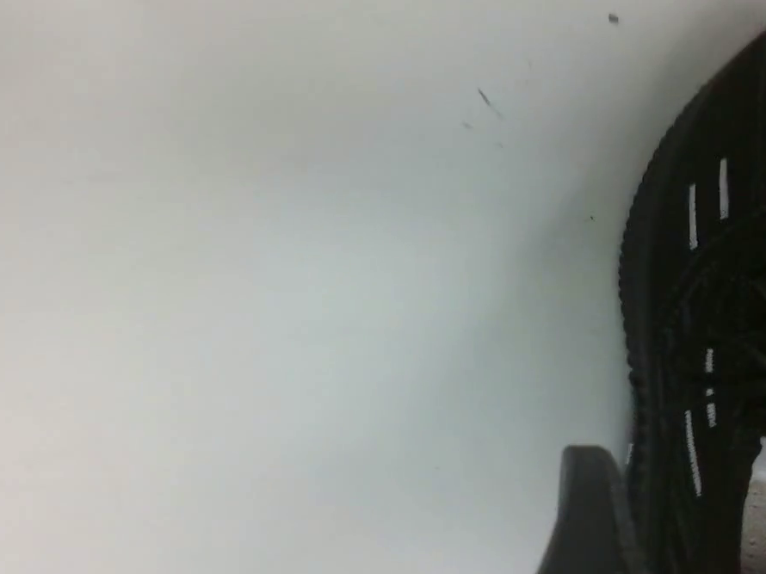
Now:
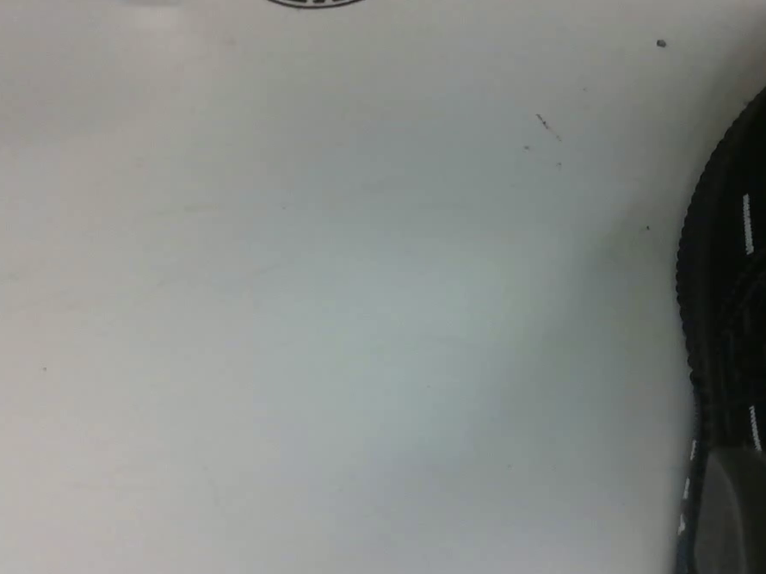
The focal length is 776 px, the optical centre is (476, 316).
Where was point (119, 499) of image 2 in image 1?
[7, 495]
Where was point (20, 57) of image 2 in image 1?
out of view
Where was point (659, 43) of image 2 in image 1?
[611, 18]
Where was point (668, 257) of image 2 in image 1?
[612, 249]
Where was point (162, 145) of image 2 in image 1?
[66, 110]
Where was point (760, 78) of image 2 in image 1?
[715, 62]
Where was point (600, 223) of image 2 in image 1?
[542, 210]
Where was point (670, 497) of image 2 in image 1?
hidden
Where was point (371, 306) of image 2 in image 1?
[292, 292]
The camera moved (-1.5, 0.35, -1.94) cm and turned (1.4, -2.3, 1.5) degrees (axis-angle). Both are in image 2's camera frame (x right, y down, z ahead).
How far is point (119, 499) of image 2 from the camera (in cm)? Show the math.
Match in image 1: (7, 495)
Lens distortion: small
With the camera's turn undone = (7, 495) rotated by (-1.4, 2.3, -1.5) degrees = (51, 522)
Disparity in x = 51 − 119 = -68 px
Pixels from centre = 51 − 476 = -425 px
Depth = (focal length × move right − pixels from centre × move ahead) / disparity = (776 × (-1.5) − (-425) × (-1.94)) / (-68) = (-1164 − 824.5) / (-68) = -1988.5 / (-68) = 29.2 cm
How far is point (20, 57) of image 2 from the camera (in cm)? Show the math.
Match in image 1: out of view, so can't triangulate
Depth ≈ 32.3 cm
